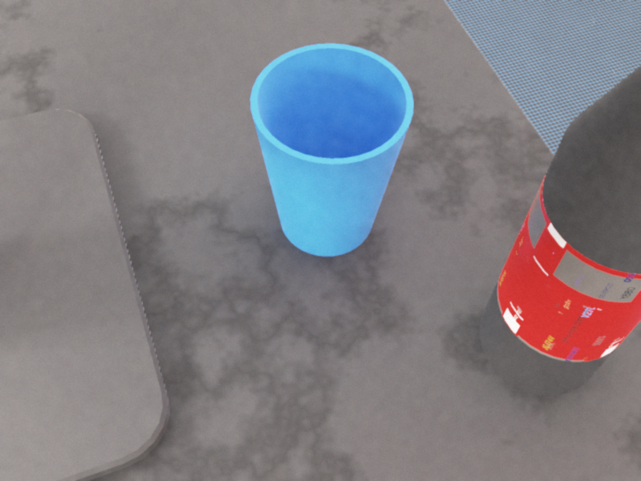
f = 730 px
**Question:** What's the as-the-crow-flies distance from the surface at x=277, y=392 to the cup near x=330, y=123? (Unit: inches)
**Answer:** around 5.5 inches

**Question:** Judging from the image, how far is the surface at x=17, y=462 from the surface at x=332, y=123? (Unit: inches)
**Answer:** around 8.6 inches

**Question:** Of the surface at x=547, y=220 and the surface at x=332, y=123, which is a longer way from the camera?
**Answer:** the surface at x=332, y=123

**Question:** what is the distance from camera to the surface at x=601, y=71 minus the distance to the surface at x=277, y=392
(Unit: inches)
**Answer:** around 44.8 inches

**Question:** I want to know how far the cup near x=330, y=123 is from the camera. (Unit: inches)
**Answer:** around 15.0 inches

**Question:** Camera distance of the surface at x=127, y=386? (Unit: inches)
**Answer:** around 13.3 inches

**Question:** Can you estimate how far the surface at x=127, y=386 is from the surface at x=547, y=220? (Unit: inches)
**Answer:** around 7.9 inches

